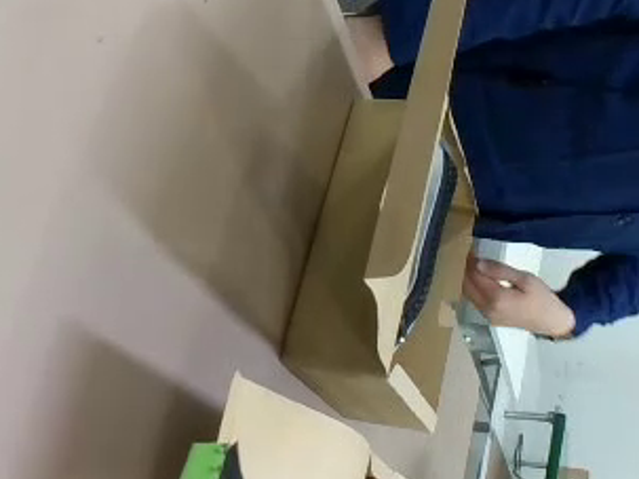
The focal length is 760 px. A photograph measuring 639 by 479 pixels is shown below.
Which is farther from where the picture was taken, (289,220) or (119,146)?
(289,220)

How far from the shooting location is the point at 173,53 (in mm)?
410

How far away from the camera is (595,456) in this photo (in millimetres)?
3666

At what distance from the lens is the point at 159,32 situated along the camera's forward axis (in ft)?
1.301

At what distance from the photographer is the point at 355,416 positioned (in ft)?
2.246

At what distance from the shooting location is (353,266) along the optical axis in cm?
57.4

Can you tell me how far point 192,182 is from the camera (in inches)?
17.39

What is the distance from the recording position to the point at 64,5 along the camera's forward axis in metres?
0.327

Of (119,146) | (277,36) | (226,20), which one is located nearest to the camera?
(119,146)

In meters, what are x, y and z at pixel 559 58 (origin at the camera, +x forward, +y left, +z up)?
(0.808, -0.264, 0.204)

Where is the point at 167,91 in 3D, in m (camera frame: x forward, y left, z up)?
(0.410, 0.084, 0.080)

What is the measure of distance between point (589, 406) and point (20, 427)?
3915 millimetres

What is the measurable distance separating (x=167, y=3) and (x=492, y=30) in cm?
49.1

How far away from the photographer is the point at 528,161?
2.892 ft

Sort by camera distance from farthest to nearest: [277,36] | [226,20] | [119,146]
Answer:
1. [277,36]
2. [226,20]
3. [119,146]

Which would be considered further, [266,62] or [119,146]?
[266,62]

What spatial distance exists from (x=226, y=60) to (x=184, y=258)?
123 millimetres

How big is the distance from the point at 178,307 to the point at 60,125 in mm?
141

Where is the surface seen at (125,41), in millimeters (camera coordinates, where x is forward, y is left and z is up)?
(370, 99, 99)

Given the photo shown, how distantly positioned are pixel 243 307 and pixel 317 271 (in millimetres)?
90

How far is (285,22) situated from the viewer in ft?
1.718

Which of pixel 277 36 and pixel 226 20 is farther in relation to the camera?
pixel 277 36

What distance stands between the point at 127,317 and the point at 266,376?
6.78 inches
